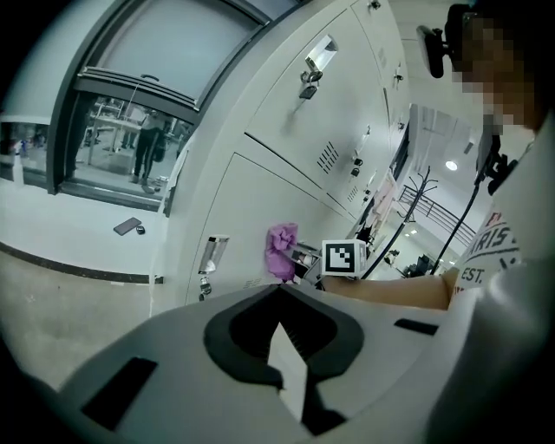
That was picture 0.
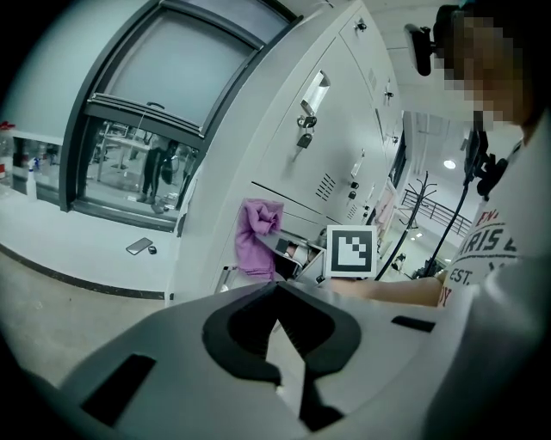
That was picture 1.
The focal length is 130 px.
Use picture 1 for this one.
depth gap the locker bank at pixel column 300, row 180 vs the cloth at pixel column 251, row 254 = 3.8 cm.
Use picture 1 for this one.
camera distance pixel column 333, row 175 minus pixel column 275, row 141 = 13.5 cm.
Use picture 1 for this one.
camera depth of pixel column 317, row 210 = 35.8 cm.
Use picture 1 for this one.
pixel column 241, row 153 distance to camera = 18.6 cm.
